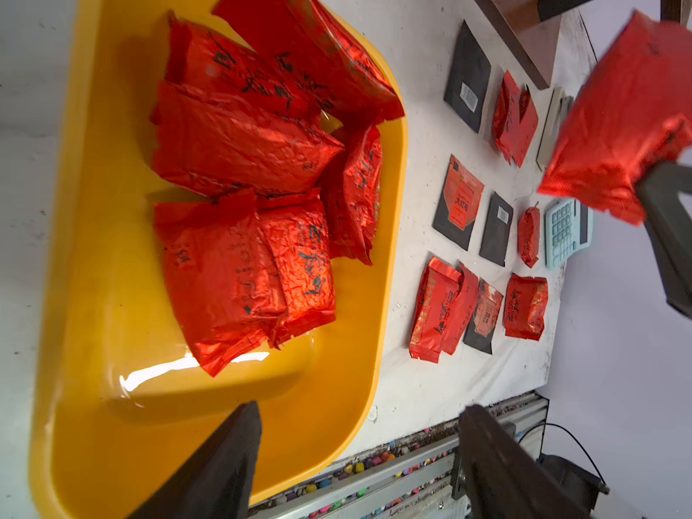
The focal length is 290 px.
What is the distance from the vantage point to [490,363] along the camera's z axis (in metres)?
0.458

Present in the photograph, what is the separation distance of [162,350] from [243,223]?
3.54 inches

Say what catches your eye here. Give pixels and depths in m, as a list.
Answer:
- shallow yellow plastic storage box (91, 269): 0.154 m
- red tea bags (234, 148): 0.150 m

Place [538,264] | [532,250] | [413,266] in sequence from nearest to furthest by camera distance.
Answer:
[413,266], [532,250], [538,264]

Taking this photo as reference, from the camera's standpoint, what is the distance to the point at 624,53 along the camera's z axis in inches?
5.16

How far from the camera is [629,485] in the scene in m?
0.551

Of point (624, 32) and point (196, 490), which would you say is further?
point (624, 32)

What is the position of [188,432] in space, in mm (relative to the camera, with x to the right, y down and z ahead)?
(-95, 98, 185)

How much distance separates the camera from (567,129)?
0.148 metres

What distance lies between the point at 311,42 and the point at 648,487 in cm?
88.1

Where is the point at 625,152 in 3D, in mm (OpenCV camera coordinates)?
(135, -48, 132)

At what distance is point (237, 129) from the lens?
143 millimetres

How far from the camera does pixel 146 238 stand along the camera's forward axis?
171mm

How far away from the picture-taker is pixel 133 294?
0.560 feet

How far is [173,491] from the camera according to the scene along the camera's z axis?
6.2 centimetres

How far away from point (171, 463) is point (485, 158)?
0.428 metres

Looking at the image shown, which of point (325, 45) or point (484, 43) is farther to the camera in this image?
point (484, 43)

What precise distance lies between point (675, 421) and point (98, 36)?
891 mm
